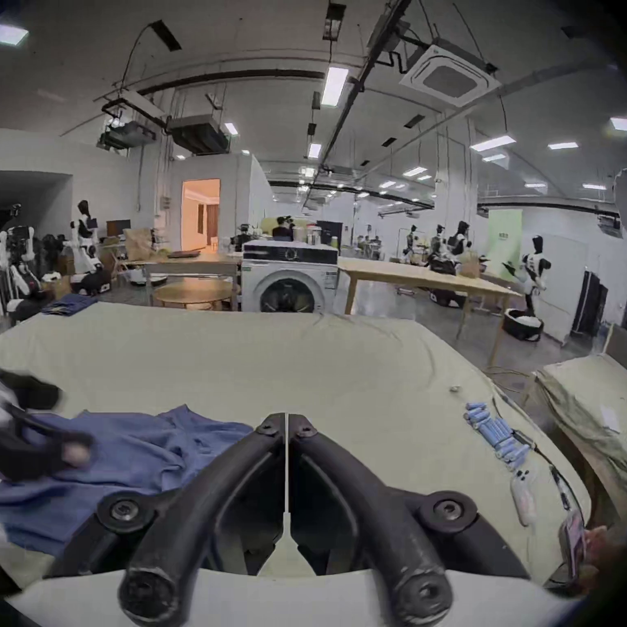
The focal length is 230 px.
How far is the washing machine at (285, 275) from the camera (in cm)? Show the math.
Physical size ≈ 58.4 cm
Endpoints: (241, 275), (337, 277)
Size in the image = √((337 - 241)² + (277 - 275)²) = 96 px
Depth = focal length · physical size / size in the image = 230 · 58.4 / 96 = 139.9 cm
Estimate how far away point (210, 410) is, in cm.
43.9
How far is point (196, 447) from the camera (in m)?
0.330
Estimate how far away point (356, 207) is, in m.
6.929
